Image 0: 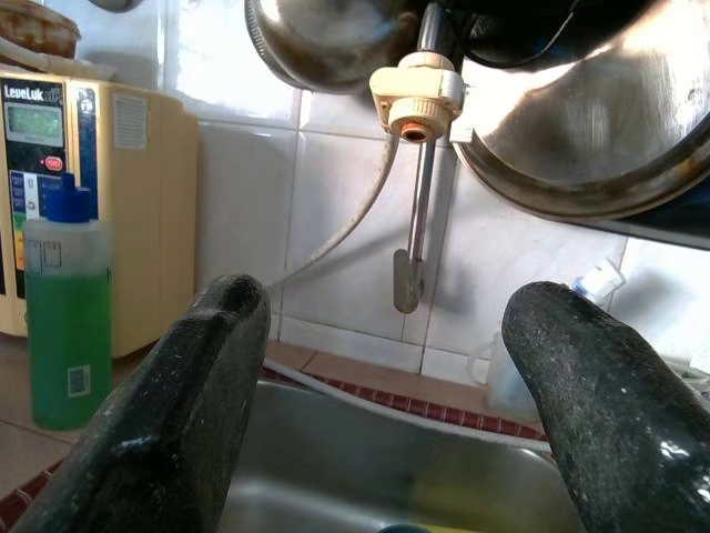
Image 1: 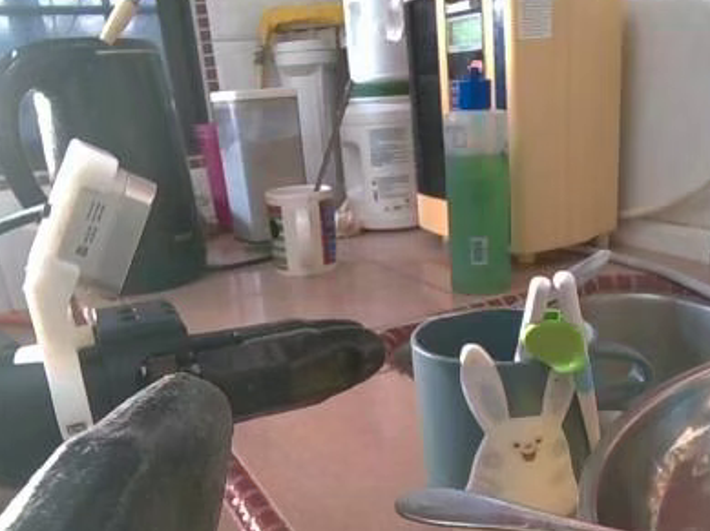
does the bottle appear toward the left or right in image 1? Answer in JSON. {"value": "right"}
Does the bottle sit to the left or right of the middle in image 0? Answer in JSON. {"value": "left"}
